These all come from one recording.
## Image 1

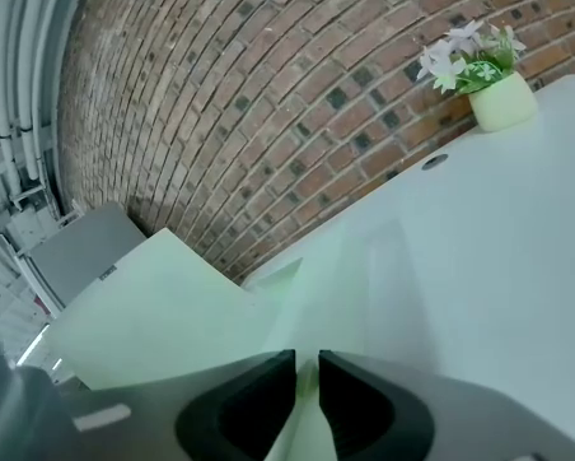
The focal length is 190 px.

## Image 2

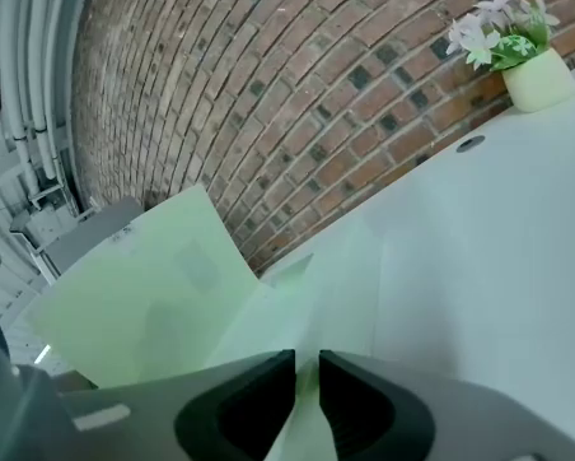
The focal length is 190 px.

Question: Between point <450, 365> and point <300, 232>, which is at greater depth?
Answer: Point <300, 232> is the farther one.

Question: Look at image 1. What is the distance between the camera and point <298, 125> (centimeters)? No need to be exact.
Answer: I'd estimate 47 cm.

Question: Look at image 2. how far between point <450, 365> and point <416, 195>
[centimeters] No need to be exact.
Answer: Around 27 cm, point to point.

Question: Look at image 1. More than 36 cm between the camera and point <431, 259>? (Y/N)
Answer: N

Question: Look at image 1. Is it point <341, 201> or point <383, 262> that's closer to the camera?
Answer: Point <383, 262> is closer to the camera.

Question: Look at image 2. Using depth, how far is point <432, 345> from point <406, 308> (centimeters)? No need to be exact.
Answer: My estimate is 4 cm.

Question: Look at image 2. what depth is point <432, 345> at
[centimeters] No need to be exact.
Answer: 10 cm from the camera.

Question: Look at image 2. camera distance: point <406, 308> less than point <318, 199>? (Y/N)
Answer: Y

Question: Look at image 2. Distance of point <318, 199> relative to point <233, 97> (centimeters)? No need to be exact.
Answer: Just about 38 cm.

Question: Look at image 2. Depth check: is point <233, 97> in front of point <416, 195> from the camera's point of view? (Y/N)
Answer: N

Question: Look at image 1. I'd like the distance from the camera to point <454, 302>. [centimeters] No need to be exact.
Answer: It's about 11 cm away.

